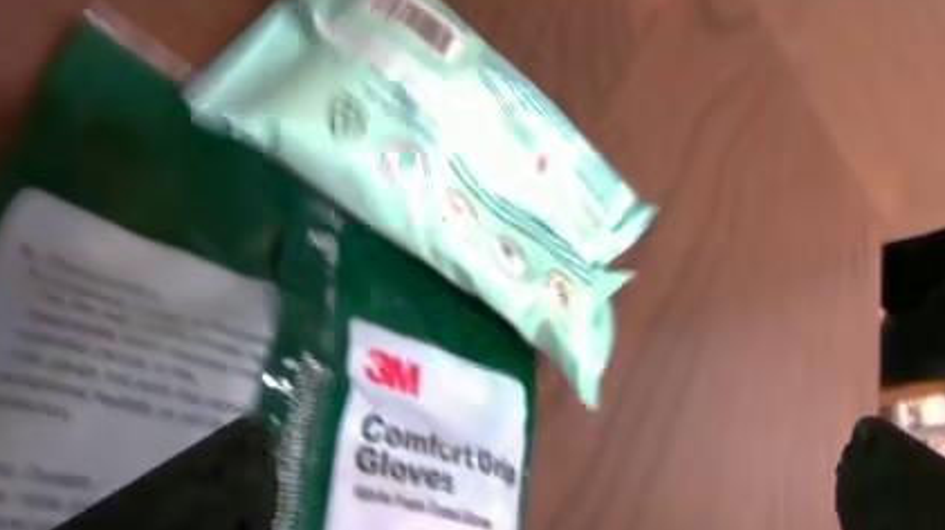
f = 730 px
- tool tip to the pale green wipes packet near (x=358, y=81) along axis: 114 mm
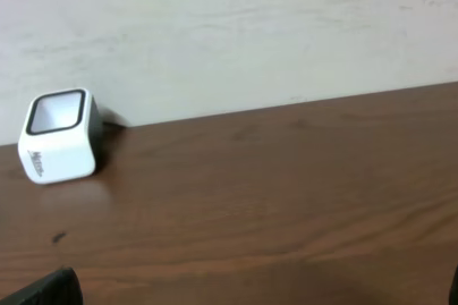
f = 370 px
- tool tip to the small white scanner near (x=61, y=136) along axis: 361 mm
